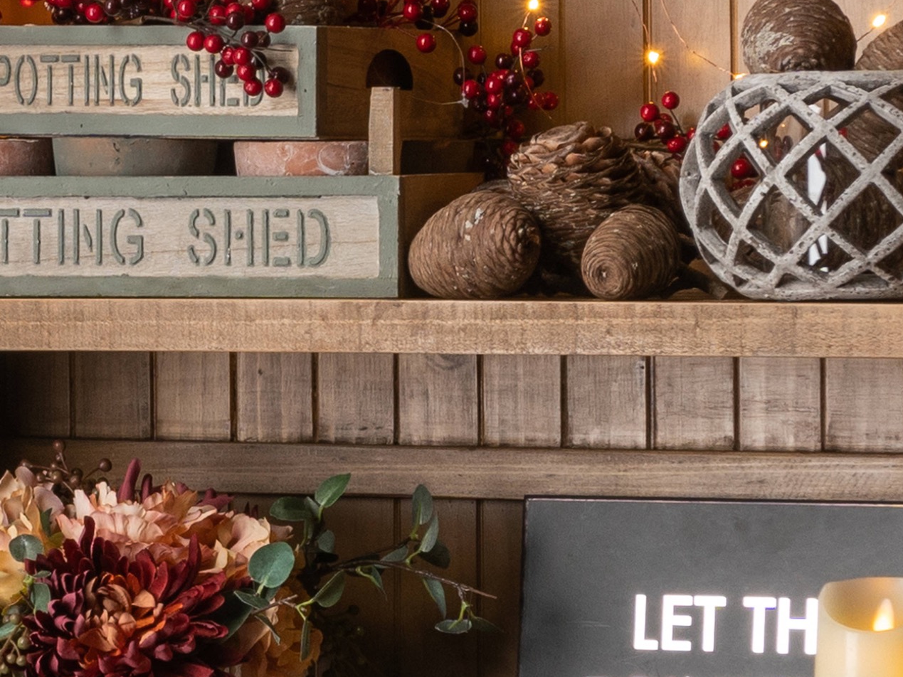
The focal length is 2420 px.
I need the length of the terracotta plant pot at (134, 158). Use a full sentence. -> Measured along its longest side, the terracotta plant pot at (134, 158) is about 0.10 m.
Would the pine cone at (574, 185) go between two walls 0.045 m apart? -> no
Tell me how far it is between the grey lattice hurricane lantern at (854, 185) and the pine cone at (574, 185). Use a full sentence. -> In the real scene, the grey lattice hurricane lantern at (854, 185) and the pine cone at (574, 185) are separated by 0.19 m, point to point.
